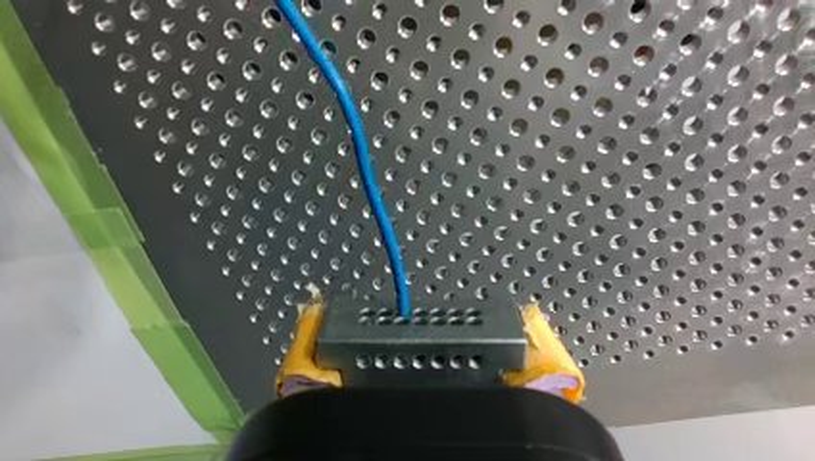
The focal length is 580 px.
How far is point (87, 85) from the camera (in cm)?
29.7
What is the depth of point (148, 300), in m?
0.38
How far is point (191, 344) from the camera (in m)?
0.40
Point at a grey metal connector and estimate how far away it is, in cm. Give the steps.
Pixel: (423, 356)
Opposite edges: (318, 341), (525, 341)
Apparent span = 525 - 318 = 207 px
Physical span: about 4.0 cm
Distance from the camera = focal length * physical span / apparent span = 580 * 4.0 / 207 = 11.2 cm
